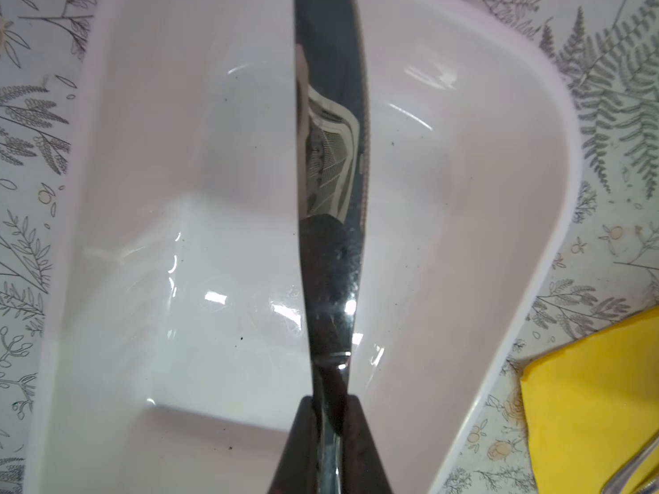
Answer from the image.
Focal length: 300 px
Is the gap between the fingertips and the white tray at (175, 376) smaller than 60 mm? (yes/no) No.
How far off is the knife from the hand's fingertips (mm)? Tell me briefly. About 12 mm straight-line.
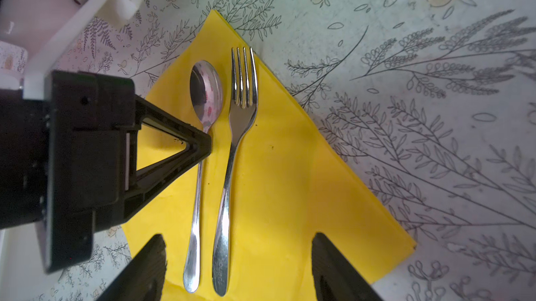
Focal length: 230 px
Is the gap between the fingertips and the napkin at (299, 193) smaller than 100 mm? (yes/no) Yes.
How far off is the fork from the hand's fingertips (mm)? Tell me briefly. About 90 mm straight-line.
